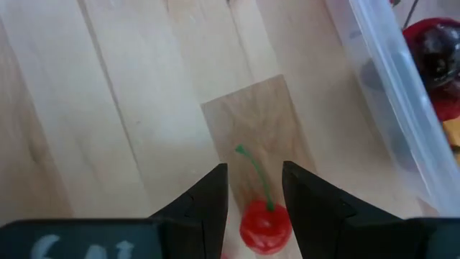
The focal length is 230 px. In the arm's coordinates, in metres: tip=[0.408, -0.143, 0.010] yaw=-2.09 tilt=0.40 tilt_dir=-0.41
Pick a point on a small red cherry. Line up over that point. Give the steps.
Small red cherry: at (265, 225)
Spot straight below the gripper: (253, 169)
Gap right in the image ≈ 0.005 m
Gap up in the image ≈ -0.026 m
Image right, in the arm's axes = (cos(yaw), sin(yaw)) = (cos(-2.09), sin(-2.09)) = (-0.496, -0.868)
Image up, in the arm's axes = (-sin(yaw), cos(yaw)) = (0.868, -0.496)
Move = gap right * image right + gap up * image up = 0.005 * (-0.496, -0.868) + (-0.026) * (0.868, -0.496) = (-0.025, 0.009) m
Target = tip + move = (0.408, -0.143) + (-0.025, 0.009) = (0.383, -0.134) m
Distance to move = sqrt((-0.025)^2 + 0.009^2) = 0.027 m
Lined up before moving (within 0.02 m)? 0.027 >= 0.02, so no
